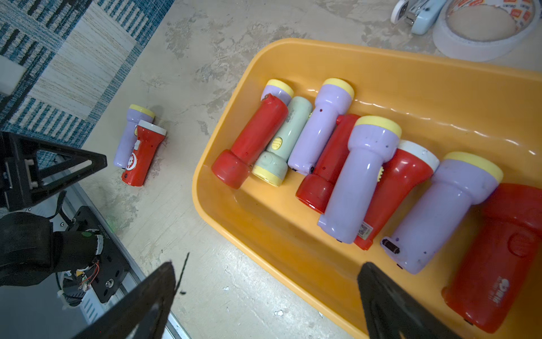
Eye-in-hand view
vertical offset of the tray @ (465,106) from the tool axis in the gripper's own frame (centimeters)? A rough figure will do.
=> up by 5 centimeters
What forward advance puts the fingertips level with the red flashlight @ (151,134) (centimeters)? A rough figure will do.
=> 29 centimeters
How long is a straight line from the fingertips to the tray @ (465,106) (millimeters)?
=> 266 millimeters
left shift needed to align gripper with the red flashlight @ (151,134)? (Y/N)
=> Y
